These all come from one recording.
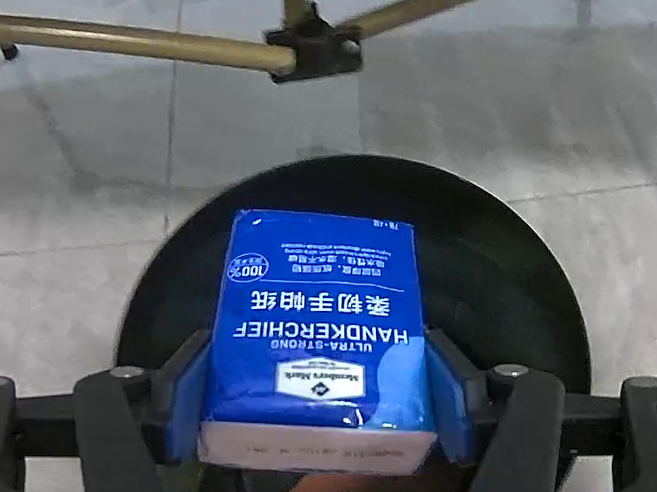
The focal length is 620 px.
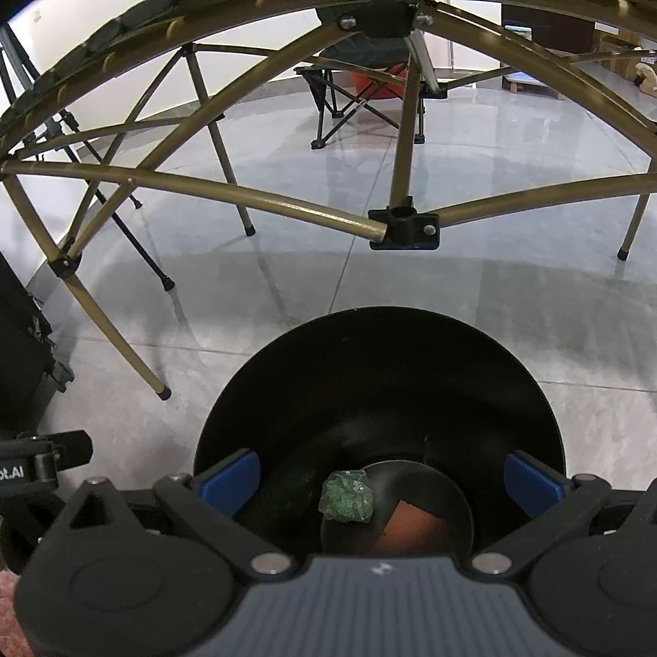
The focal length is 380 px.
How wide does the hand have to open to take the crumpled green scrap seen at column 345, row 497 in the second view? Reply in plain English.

From the image, the width of the crumpled green scrap seen at column 345, row 497 in the second view is estimated at 0.060 m.

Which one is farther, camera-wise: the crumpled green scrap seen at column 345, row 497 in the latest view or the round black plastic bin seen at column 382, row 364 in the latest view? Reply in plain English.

In terms of distance to the camera, between the crumpled green scrap seen at column 345, row 497 in the latest view and the round black plastic bin seen at column 382, row 364 in the latest view the larger belongs to the crumpled green scrap.

